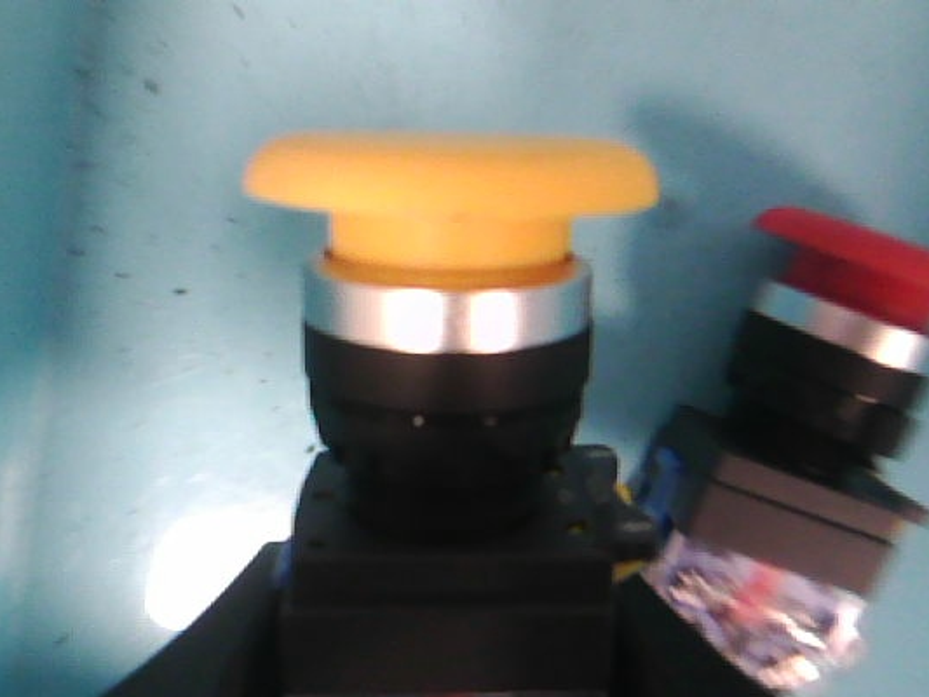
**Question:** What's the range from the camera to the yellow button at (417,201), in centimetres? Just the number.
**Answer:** 7.6

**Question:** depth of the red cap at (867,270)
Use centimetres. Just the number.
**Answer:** 13.0

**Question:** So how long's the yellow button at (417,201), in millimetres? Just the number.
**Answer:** 38

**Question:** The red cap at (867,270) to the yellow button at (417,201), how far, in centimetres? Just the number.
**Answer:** 8.5

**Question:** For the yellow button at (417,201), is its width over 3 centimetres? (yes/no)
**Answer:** no

